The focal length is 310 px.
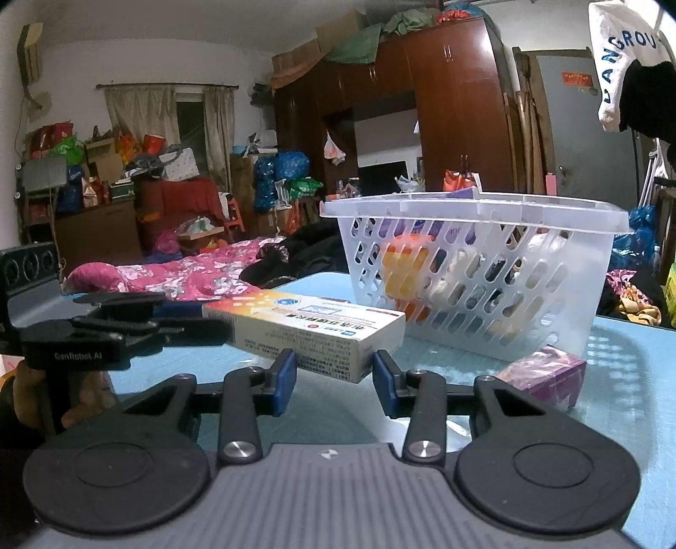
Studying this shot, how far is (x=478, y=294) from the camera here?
23.7 centimetres

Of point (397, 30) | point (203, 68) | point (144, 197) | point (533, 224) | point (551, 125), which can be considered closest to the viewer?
point (533, 224)

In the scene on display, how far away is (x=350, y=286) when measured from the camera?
466mm

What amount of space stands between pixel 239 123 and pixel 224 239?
5.397 feet

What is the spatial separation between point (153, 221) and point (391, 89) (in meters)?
2.548

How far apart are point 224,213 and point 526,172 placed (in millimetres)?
3120

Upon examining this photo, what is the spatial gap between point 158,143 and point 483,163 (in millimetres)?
3087

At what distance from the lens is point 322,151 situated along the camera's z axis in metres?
3.198

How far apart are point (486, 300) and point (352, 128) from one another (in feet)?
11.937

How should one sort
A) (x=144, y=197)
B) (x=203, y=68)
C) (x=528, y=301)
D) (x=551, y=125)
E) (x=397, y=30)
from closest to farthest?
(x=528, y=301) → (x=551, y=125) → (x=397, y=30) → (x=144, y=197) → (x=203, y=68)

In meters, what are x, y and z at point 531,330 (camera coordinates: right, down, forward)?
(0.154, 0.038, 0.211)

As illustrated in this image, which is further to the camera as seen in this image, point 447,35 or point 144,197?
point 144,197

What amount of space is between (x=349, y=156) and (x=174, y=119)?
213.9 centimetres

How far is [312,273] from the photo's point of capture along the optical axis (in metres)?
1.186

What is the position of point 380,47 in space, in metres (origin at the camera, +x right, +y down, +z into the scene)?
(0.420, -2.195, 2.315)

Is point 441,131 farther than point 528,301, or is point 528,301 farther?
point 441,131

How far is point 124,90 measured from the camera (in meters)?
2.456

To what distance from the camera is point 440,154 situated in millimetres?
2346

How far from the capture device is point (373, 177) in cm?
311.3

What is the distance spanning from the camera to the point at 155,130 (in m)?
2.842

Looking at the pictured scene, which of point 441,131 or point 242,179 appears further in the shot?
point 242,179

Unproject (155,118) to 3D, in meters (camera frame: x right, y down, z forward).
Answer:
(-2.056, -1.872, 2.818)

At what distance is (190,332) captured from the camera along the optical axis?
170 mm
